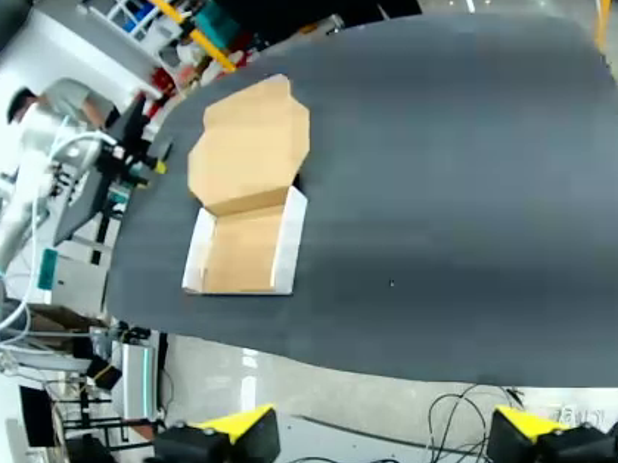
Question: Need depth of the surface at 297,263 from the camera.
A. 42.5 cm B. 166.5 cm C. 329.6 cm D. 84.1 cm
Answer: A

Question: Is the surface at 394,241 nearer the camera than the surface at 288,239, or is it the reverse?
A. the surface at 288,239 B. the surface at 394,241
Answer: B

Question: How far from the camera would you say the surface at 350,406 is?
A. 100.8 cm B. 62.5 cm
Answer: A

